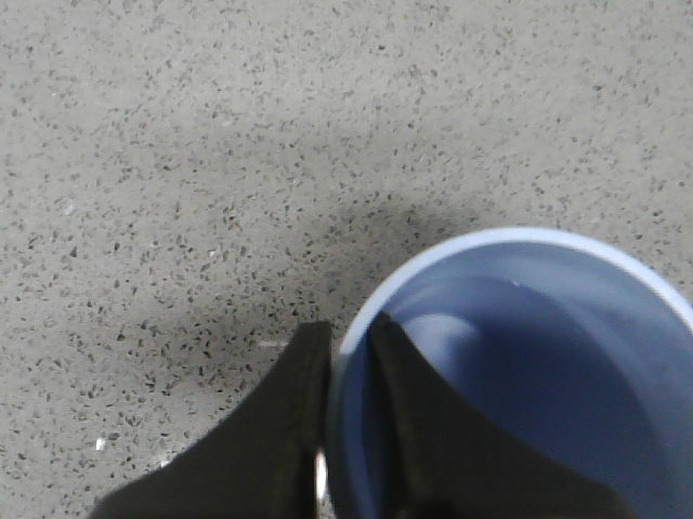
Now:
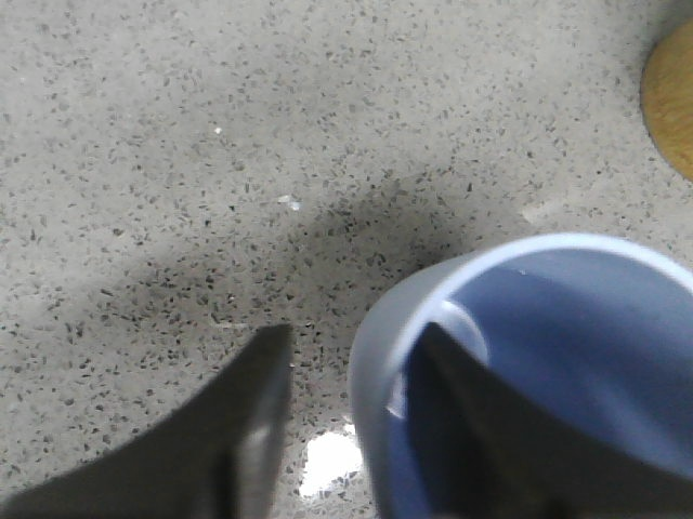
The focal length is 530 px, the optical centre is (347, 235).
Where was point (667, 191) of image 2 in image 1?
out of view
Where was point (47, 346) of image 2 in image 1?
[634, 187]
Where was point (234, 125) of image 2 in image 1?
out of view
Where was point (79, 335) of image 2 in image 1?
[661, 190]
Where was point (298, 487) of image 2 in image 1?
out of view
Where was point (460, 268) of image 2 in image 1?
moved
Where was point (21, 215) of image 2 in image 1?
[642, 81]
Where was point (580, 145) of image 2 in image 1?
out of view
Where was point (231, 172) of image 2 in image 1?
out of view
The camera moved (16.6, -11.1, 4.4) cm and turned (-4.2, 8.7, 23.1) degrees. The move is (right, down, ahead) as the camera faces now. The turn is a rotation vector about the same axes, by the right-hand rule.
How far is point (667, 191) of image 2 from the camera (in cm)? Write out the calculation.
Match in image 1: out of view, so can't triangulate
Depth by eye ~ 22.3 cm
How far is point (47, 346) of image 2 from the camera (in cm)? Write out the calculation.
Match in image 1: (634, 187)
Lens distortion: small
Corrected for the turn = (634, 187) rotated by (4.2, -8.7, -23.1) degrees = (496, 64)
Disparity in x = 496 - 47 = 449 px
Pixels from centre = 496 - 347 = 149 px
Depth = (focal length * move right - pixels from centre * move ahead) / disparity = (530 * 16.6 - 149 * 4.4) / 449 = (8798 - 655.6) / 449 = 8142.4 / 449 = 18.1 cm
